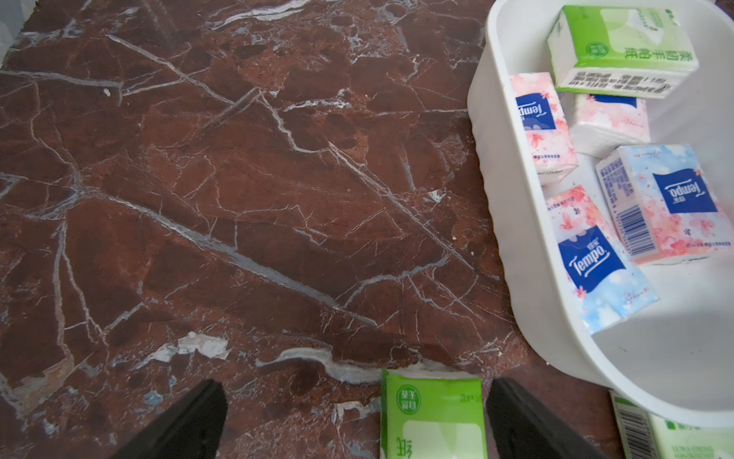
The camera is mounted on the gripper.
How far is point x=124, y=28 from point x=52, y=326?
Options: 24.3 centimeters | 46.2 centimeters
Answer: 24.3 centimeters
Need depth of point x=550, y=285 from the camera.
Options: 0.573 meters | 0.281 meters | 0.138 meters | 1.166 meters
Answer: 0.138 meters
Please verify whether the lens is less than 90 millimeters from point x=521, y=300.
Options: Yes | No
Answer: No
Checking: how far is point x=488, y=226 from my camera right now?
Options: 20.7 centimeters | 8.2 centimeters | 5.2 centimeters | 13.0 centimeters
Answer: 20.7 centimeters
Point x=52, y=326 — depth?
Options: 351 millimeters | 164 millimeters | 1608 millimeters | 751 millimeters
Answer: 164 millimeters
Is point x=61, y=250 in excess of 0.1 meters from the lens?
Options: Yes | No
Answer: Yes
